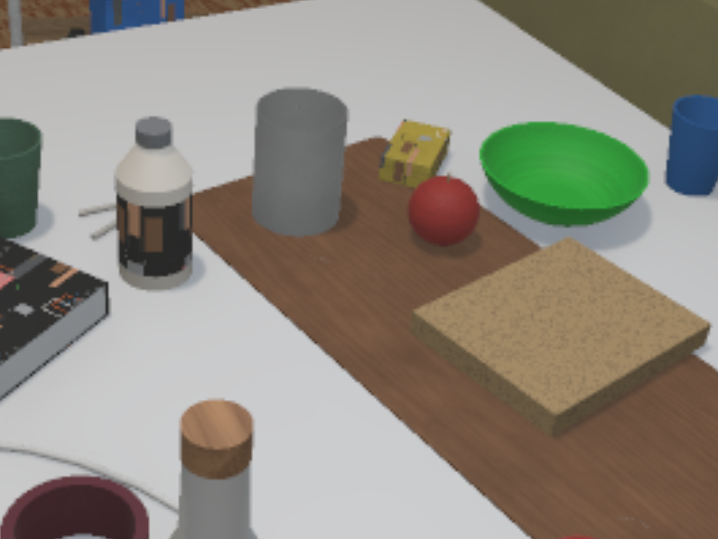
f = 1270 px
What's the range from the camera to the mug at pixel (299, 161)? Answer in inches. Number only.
44.3
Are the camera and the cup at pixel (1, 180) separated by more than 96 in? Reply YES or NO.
NO
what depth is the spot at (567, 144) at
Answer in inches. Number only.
51.1
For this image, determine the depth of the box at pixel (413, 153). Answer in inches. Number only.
49.5
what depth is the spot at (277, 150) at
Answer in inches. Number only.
44.2
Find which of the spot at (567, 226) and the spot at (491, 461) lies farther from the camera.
spot at (567, 226)
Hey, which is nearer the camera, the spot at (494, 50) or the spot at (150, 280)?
spot at (150, 280)
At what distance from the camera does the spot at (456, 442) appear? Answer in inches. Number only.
37.8
